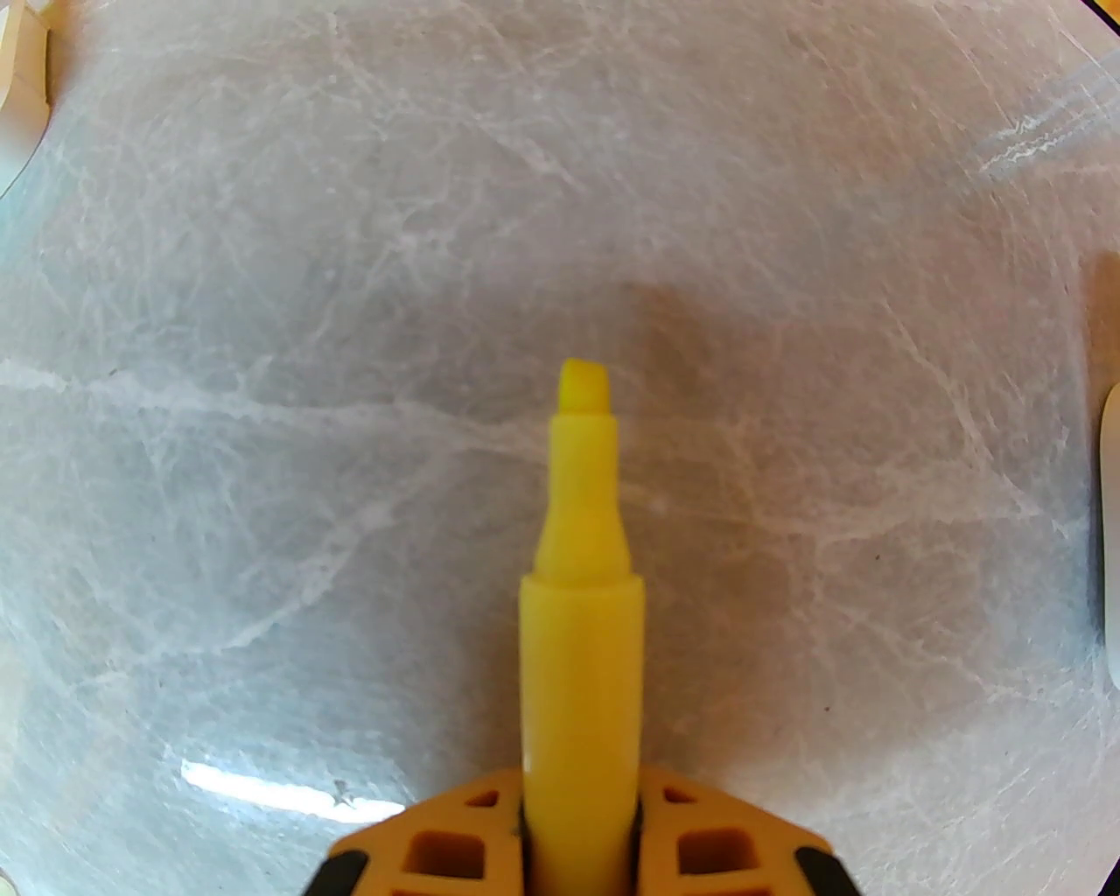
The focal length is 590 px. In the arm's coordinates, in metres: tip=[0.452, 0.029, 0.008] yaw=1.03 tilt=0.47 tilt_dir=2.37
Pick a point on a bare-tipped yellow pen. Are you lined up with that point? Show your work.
Bare-tipped yellow pen: pixel (581, 612)
Going straight down, the gripper lands at: (580, 773)
Gap right in the image: about -0.002 m
Gap up in the image: about 0.035 m
Image right, in the arm's axes = (cos(yaw), sin(yaw)) = (cos(1.03), sin(1.03)) = (0.515, 0.857)
Image up, in the arm's axes = (-sin(yaw), cos(yaw)) = (-0.857, 0.515)
Move = gap right * image right + gap up * image up = -0.002 * (0.515, 0.857) + 0.035 * (-0.857, 0.515) = (-0.031, 0.016) m
Goal = tip + move = (0.452, 0.029) + (-0.031, 0.016) = (0.421, 0.045) m
Length of the move = sqrt((-0.031)^2 + 0.016^2) = 0.035 m
Lined up (within 0.02 m)? 0.035 >= 0.02, so no
